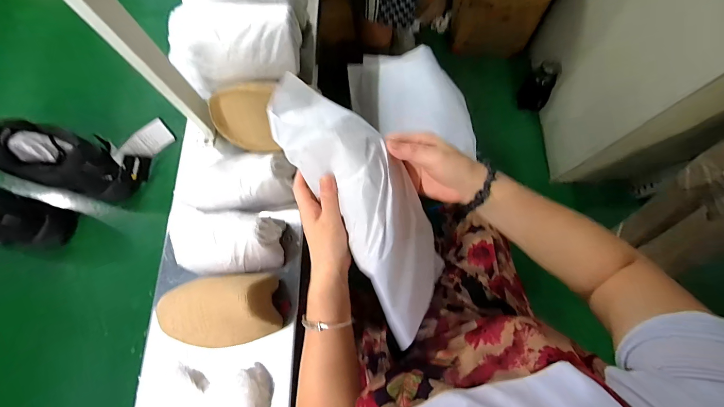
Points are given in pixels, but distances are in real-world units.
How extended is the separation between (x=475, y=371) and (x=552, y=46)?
1300mm

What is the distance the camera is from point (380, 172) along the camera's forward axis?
35.2 centimetres

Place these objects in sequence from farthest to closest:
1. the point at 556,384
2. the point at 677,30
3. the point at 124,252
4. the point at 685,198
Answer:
1. the point at 685,198
2. the point at 677,30
3. the point at 124,252
4. the point at 556,384

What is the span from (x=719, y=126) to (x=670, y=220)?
0.926 feet

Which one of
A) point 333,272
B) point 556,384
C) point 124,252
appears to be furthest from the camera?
point 124,252

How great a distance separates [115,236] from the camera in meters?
0.58

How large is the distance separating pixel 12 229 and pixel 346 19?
1.20m

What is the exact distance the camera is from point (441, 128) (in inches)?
33.65

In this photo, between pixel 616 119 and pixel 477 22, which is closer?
pixel 616 119

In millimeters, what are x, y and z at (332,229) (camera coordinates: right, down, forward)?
(-34, 30, 374)

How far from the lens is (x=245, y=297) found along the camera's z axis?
1.372 ft

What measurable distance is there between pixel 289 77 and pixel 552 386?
1.257ft

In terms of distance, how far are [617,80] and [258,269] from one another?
1.21m

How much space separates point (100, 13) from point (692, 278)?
1896 millimetres

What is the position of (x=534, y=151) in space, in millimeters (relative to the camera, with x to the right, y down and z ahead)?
(698, -211, 1297)

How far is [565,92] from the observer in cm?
122.1

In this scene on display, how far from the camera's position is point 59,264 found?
22.33 inches

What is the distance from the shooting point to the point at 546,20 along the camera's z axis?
1249mm

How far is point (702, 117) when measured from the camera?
2.773 ft

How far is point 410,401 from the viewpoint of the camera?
312 millimetres

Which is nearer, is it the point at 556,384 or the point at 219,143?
the point at 556,384

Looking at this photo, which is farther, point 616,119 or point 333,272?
point 616,119

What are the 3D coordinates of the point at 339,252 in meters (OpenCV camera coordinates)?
(-0.027, 0.058, 0.380)
